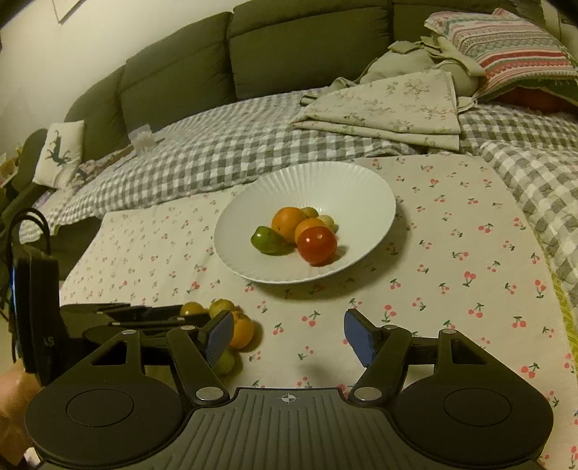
Prompt: What distance is the point at 439,234 from the camera at (m)?
Response: 0.266m.

Prompt: closer to camera: the point at 192,353 or the point at 496,329?
Response: The point at 192,353.

Prompt: Tell me the distance from the viewpoint to the point at 224,267. (in m)
Response: 0.331m.

Prompt: Is it the point at 288,81 or the point at 369,89 that's farther from the camera?
Response: The point at 288,81.

Prompt: Tell me how far into the scene the point at 251,75 sits, measured from the camera. (in m)
Response: 0.807m.

Prompt: How far is the point at 224,267 to the point at 251,75 (m)?
Response: 0.802m.

